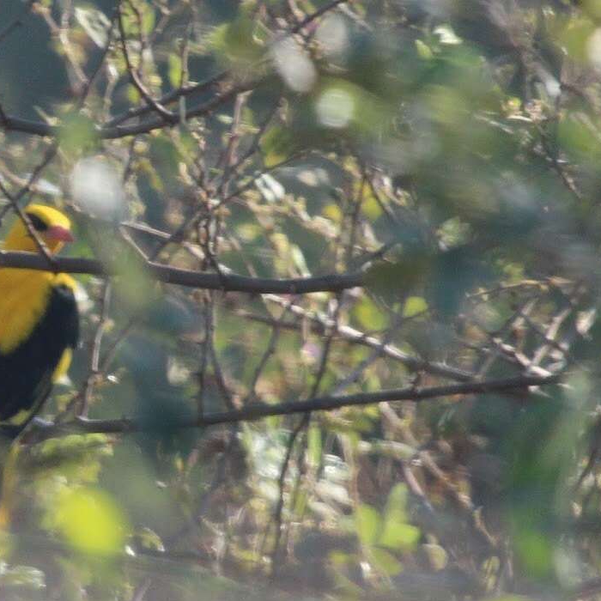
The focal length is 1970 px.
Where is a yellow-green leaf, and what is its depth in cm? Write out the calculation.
Position in the image: (92, 522)
Opposite edges: (61, 498), (123, 545)
Size in pixels = sqrt((123 - 61)^2 + (545 - 498)^2) = 78 px
Physical size: about 3.8 cm
Distance = focal length * physical size / size in pixels = 1970 * 3.8 / 78 = 96.0 cm
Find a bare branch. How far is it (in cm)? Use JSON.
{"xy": [331, 403], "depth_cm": 147.1}
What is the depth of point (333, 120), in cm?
98.0
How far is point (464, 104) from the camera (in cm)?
97.9
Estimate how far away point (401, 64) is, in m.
0.98
